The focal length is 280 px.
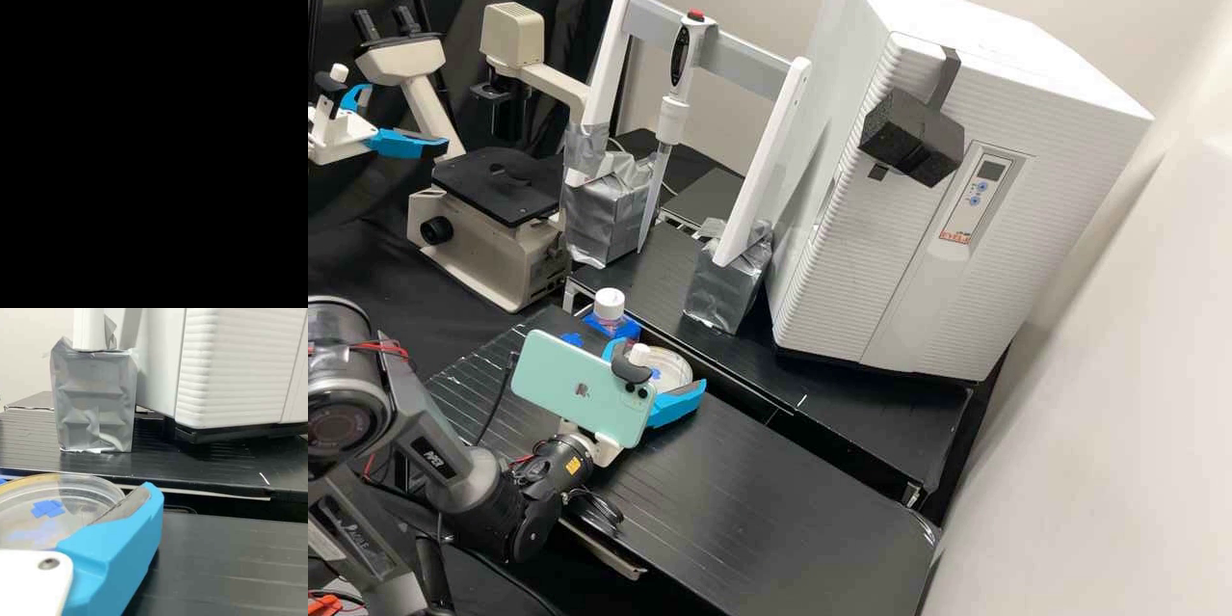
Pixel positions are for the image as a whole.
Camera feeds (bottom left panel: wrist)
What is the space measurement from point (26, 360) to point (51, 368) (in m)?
0.761

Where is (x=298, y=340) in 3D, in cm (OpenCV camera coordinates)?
(15.7, -13.2, 31.7)

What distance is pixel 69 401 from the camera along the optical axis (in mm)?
311

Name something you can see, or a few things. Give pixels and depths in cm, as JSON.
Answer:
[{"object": "desk", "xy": [239, 571], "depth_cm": 15.2}]

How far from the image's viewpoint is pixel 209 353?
0.899 ft

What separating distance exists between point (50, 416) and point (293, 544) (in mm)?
427

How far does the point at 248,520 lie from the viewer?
0.199 metres

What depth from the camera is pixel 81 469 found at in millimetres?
283

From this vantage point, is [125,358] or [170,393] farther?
[170,393]

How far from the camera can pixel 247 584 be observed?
0.144 m

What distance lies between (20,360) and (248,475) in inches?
36.49

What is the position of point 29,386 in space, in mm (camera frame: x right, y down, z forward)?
(-436, -268, 968)

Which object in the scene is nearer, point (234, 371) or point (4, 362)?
point (234, 371)

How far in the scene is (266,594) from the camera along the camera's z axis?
13.9 centimetres

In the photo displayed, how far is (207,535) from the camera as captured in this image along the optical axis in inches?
7.05

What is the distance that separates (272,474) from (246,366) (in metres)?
0.115

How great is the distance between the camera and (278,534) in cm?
18.5

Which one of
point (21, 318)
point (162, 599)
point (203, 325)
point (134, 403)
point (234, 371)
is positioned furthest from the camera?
point (21, 318)
